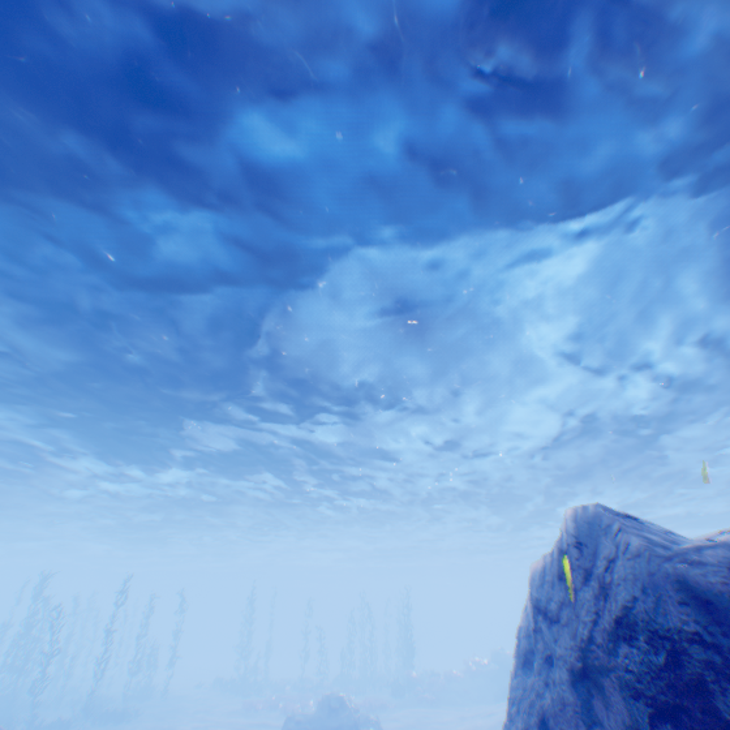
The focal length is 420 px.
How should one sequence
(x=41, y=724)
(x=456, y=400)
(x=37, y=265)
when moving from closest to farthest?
(x=37, y=265) < (x=456, y=400) < (x=41, y=724)

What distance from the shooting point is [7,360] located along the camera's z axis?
1363cm

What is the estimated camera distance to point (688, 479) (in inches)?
926

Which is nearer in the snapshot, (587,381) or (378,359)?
(378,359)

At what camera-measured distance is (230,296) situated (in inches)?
428

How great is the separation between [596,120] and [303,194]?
5232mm

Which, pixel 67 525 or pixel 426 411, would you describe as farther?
pixel 67 525

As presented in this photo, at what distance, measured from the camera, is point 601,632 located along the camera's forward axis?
4.62 m

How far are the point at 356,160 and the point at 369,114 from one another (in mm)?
836

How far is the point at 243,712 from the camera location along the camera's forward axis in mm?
27066

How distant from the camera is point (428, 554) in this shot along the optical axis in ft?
169

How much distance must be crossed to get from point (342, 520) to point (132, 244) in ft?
97.6

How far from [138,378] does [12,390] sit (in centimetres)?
520

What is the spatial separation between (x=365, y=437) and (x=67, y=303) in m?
12.1

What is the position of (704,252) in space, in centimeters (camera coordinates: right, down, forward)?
(758, -249, 938)

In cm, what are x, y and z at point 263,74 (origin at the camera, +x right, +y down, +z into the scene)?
(-153, -440, 658)

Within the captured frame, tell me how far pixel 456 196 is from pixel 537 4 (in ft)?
9.72

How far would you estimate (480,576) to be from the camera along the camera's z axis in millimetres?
76274

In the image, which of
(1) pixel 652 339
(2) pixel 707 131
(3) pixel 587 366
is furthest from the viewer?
(3) pixel 587 366

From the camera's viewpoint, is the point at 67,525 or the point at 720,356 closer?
the point at 720,356

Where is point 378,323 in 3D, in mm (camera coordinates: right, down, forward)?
(392, -1118, 11734)

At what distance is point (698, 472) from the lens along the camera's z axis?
22511mm

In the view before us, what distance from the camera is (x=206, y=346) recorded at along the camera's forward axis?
12.8 meters
